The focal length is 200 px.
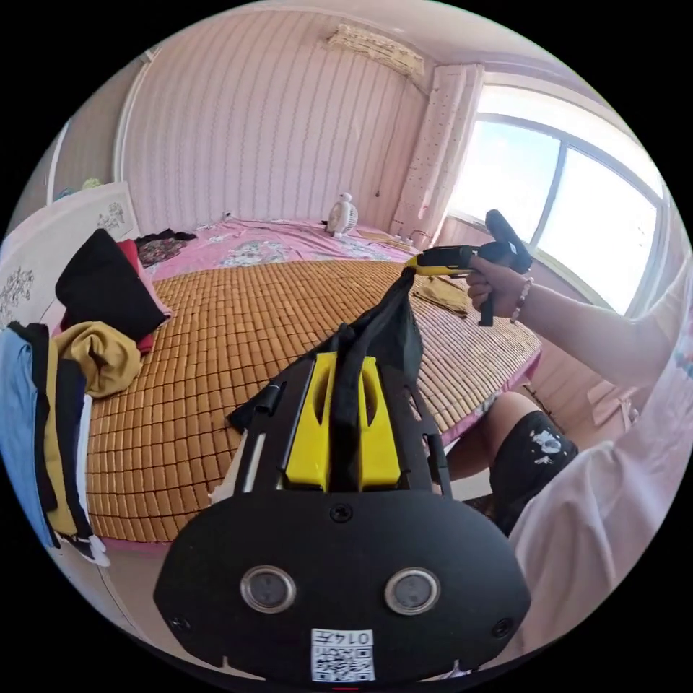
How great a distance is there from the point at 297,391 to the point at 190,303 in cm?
57.2

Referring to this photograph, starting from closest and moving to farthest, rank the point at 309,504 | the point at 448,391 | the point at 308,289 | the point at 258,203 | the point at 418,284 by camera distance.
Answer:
the point at 309,504, the point at 448,391, the point at 308,289, the point at 418,284, the point at 258,203

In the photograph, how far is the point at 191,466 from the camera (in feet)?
0.668

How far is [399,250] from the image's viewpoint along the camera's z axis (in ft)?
4.123

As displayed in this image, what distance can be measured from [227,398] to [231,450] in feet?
0.301

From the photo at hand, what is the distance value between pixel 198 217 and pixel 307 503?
74.11 inches

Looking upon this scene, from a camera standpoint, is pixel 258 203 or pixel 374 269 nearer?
pixel 374 269

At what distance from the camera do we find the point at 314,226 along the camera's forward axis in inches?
52.38

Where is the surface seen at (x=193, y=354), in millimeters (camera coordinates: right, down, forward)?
(-316, 0, 341)

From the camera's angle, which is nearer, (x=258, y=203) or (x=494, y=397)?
(x=494, y=397)

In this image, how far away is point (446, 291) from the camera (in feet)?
2.704

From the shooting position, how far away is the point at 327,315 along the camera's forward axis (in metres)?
0.532

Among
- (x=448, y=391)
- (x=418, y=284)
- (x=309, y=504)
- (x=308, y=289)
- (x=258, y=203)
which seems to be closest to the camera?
(x=309, y=504)

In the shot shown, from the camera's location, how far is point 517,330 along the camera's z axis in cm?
77.9

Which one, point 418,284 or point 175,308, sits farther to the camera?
point 418,284

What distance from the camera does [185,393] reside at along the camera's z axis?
279mm

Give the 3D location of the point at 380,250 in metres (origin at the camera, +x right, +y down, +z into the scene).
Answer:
(0.181, -0.620, 1.129)

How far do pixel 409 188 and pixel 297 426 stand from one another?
2.335 m

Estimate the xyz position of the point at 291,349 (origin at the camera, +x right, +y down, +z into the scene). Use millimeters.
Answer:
(-120, -8, 405)

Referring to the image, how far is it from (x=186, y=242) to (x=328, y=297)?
930 mm

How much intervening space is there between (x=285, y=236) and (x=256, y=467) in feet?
4.146

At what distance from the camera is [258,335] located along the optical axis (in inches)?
16.50

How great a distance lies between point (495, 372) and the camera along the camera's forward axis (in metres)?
0.503
